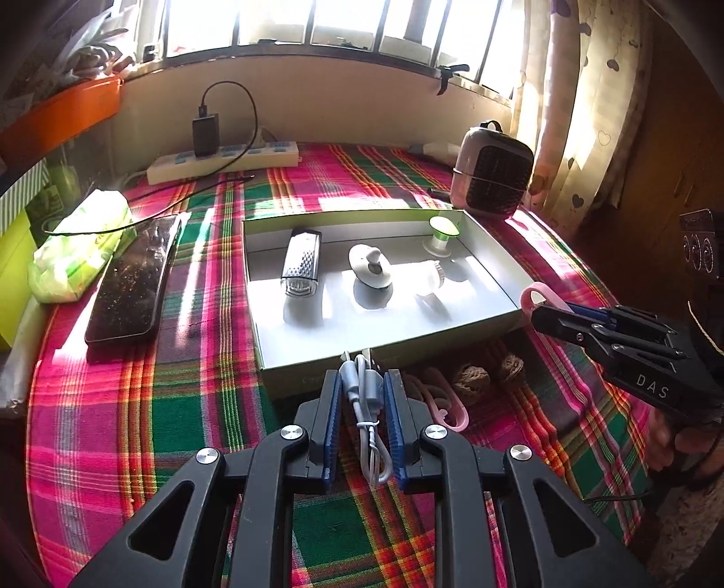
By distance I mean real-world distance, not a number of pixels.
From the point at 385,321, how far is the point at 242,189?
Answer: 26.7 cm
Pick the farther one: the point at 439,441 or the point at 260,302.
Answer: the point at 260,302
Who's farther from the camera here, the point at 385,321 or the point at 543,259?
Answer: the point at 543,259
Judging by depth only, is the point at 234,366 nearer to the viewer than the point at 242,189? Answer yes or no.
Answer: yes
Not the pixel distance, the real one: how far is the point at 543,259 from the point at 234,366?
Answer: 40.8 cm
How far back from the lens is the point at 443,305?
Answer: 23.4 cm
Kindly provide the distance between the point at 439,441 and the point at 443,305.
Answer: 17.1 cm
